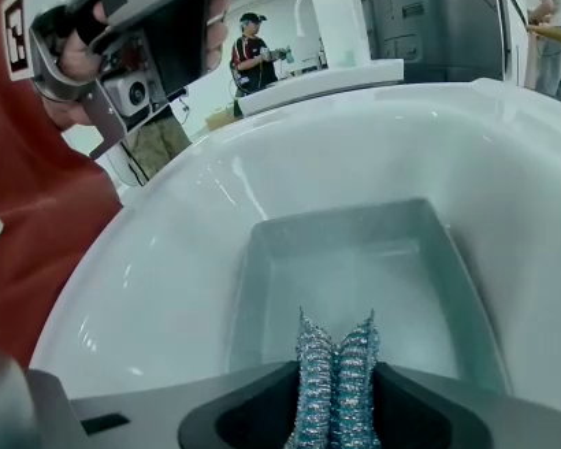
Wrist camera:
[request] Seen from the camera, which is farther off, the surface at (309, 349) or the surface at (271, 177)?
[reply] The surface at (271, 177)
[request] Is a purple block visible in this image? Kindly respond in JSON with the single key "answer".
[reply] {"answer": "no"}
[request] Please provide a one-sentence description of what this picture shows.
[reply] A gripper with a sparkling blue-silver item between its jaws is positioned over a glossy white surface with a grey rectangular tray, while a person wearing a cap stands in the background.
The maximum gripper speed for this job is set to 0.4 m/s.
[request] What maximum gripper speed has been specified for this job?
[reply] The specified maximum gripper speed is 0.4 m/s.
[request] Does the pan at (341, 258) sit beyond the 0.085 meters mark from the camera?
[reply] Yes
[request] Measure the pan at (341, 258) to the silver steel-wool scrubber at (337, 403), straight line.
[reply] 0.135 meters
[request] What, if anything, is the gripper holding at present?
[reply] The gripper is holding a shiny, blue-silver item that resembles a scrubber.
